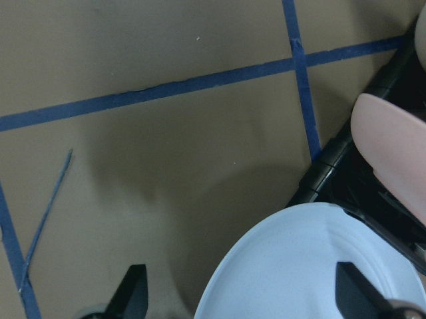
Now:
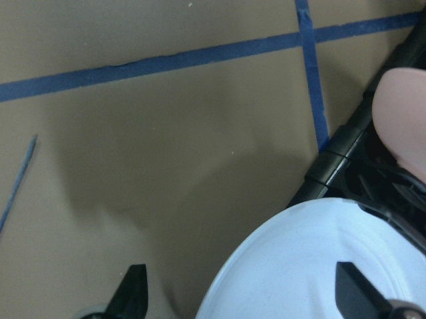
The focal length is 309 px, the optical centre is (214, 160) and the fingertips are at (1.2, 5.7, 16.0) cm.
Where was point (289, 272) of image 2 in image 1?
[285, 268]
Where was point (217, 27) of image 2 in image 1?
[221, 56]
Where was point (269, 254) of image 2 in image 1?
[266, 252]
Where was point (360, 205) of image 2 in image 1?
[344, 210]
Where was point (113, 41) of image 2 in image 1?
[134, 71]
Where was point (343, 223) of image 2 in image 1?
[332, 225]
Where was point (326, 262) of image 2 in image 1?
[318, 260]
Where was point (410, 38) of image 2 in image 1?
[393, 60]
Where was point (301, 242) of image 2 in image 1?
[294, 242]
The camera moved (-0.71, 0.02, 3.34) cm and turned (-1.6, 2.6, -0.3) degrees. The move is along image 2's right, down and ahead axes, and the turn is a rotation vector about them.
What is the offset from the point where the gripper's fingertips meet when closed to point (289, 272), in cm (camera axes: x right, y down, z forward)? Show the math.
Same point in image 1: (285, 268)
Lens distortion: small
With the camera's turn undone = (285, 268) rotated by (1.6, -2.6, 0.3) degrees = (269, 258)
Shift in x = 269 - 289 = -20 px
Pixels from centre = 269 - 214 = 55 px
Depth = (focal length * move right - pixels from centre * move ahead) / shift = (309 * (-0.71) - 55 * 3.34) / (-20) = (-219.39 - 183.7) / (-20) = -403.09 / (-20) = 20.2 cm
Right of the camera = (x - centre x) * depth / focal length = (289 - 214) * 20.2 / 309 = 4.9 cm
Down from the camera = (y - centre y) * depth / focal length = (272 - 160) * 20.2 / 309 = 7.3 cm
Offset = (right, down, depth) - fingertips = (4.9, 7.3, 20.2) - (1.2, 5.7, 16.0) = (3.7, 1.6, 4.2) cm
Between the fingers? no
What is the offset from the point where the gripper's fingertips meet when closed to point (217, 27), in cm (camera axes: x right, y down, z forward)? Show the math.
Same point in image 1: (221, 56)
Lens distortion: small
With the camera's turn undone = (221, 56) rotated by (1.6, -2.6, 0.3) degrees = (208, 46)
Shift in y = 46 - 27 = 19 px
Pixels from centre = 46 - 160 = -114 px
Depth = (focal length * move down - pixels from centre * move ahead) / shift = (309 * 0.02 - (-114) * 3.34) / 19 = (6.18 - (-380.76)) / 19 = 386.94 / 19 = 20.4 cm
Right of the camera = (x - centre x) * depth / focal length = (217 - 214) * 20.4 / 309 = 0.2 cm
Down from the camera = (y - centre y) * depth / focal length = (27 - 160) * 20.4 / 309 = -8.8 cm
Offset = (right, down, depth) - fingertips = (0.2, -8.8, 20.4) - (1.2, 5.7, 16.0) = (-1.0, -14.5, 4.4) cm
Between the fingers? no
